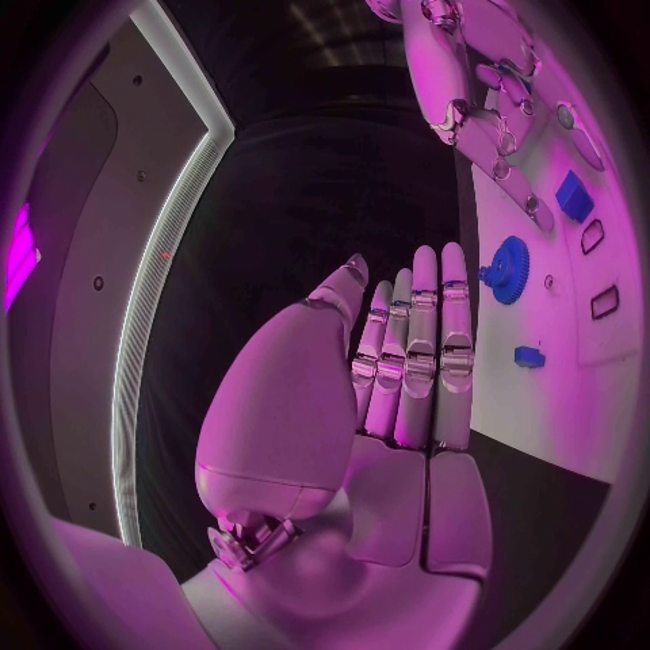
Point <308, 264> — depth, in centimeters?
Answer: About 72.0 cm.
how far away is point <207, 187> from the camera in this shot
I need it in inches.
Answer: Its depth is about 47.8 in.
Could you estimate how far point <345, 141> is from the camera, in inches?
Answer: 33.1 in from the camera.
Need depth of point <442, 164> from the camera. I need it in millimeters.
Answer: Roughly 646 mm from the viewpoint.
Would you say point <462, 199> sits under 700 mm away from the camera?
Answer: yes
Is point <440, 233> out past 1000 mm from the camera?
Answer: no
